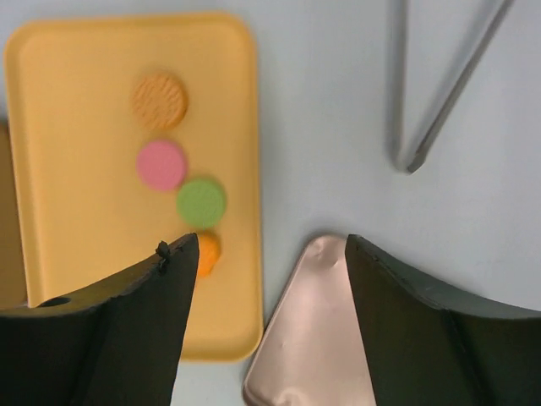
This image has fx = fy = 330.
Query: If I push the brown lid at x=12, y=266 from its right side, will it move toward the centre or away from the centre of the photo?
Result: away from the centre
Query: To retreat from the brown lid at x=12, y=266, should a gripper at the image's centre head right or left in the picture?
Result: right
